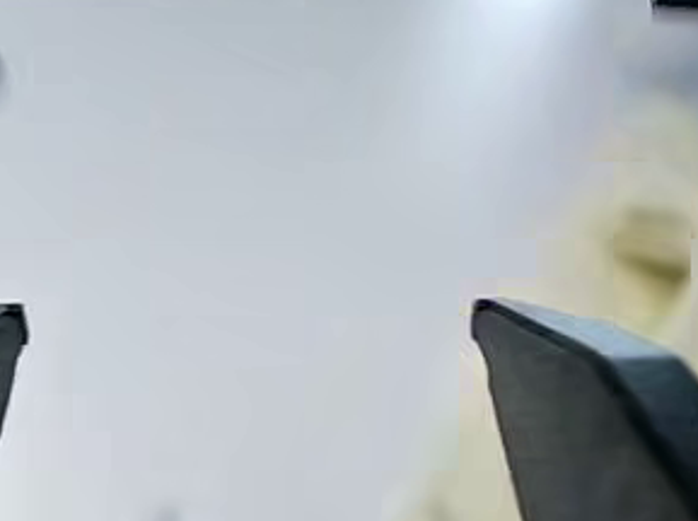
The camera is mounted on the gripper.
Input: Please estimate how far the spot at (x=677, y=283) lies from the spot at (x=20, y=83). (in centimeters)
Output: 24.7 centimeters
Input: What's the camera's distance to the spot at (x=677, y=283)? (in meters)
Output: 0.255 meters
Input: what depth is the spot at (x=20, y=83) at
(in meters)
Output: 0.273 meters
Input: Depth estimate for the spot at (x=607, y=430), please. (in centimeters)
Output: 6.9 centimeters
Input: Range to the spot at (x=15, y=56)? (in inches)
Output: 11.3 inches
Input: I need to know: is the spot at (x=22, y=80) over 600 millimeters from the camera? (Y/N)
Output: N
